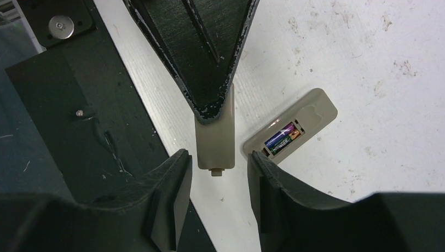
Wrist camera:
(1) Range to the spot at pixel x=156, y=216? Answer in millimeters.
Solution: 74 mm
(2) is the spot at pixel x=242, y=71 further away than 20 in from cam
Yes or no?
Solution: no
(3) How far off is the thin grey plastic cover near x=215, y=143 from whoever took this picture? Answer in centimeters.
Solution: 14.4 cm
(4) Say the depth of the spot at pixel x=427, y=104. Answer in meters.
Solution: 0.336 m
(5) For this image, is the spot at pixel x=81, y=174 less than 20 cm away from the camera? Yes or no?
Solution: no
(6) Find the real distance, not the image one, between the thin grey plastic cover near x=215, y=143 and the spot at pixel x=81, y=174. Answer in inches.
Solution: 9.6 in
